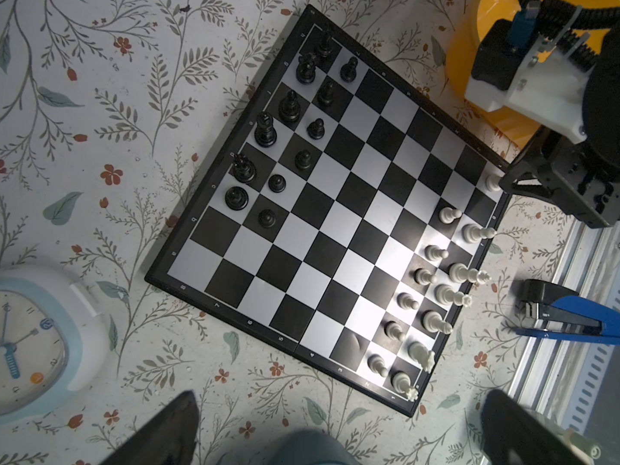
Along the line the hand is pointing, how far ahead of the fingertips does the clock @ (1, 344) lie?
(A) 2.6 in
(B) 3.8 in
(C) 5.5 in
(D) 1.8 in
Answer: (B) 3.8 in
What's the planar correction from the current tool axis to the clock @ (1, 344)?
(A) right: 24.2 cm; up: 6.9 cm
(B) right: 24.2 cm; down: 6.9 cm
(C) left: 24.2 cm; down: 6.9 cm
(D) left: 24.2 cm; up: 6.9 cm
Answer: (C) left: 24.2 cm; down: 6.9 cm
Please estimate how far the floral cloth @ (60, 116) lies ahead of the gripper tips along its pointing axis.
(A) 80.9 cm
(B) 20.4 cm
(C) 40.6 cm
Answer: (B) 20.4 cm
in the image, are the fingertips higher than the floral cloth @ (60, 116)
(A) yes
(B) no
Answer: (B) no
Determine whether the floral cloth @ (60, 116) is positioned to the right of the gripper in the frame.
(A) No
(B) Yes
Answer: (A) No
